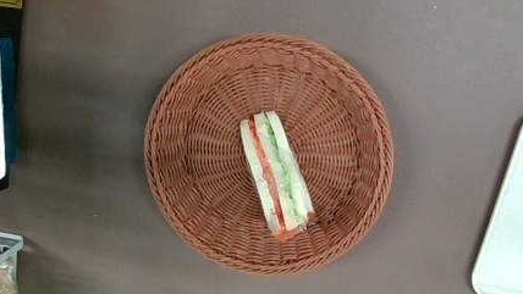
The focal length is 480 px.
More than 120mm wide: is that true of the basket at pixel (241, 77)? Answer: yes
